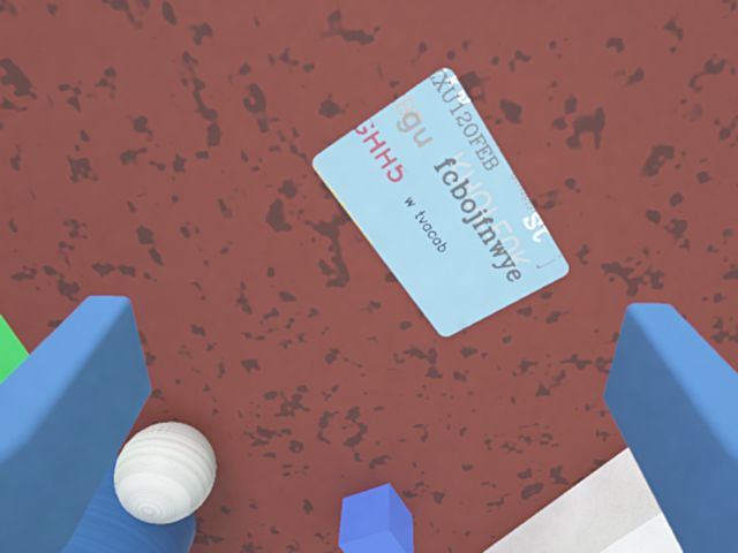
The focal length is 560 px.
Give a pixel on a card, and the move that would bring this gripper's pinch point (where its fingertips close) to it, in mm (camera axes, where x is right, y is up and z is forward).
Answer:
(442, 205), offset (24, 36, 108)

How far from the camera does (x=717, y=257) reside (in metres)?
0.199

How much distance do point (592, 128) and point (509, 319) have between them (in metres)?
0.075

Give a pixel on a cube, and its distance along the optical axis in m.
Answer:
[376,523], 0.246 m

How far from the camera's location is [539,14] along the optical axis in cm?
16.4

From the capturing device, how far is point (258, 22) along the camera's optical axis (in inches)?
6.64

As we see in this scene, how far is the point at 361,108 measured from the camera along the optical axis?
0.180m

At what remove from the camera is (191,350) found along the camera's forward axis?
0.229 meters

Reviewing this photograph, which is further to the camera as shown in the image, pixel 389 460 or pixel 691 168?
pixel 389 460

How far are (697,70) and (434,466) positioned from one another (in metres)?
0.184

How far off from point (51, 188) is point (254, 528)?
18.5cm

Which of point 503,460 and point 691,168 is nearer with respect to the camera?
point 691,168

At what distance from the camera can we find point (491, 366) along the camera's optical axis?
227 mm

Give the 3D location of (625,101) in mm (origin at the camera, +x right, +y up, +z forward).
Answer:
(80, 54, 175)

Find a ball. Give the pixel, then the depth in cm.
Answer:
(165, 472), 21.7 cm

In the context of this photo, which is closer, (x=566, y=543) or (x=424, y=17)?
(x=424, y=17)

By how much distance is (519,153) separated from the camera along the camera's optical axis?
0.184 meters

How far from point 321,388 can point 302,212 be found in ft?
0.260

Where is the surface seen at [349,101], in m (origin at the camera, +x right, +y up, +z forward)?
(-0.006, 0.055, 0.179)

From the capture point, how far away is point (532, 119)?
17.9cm
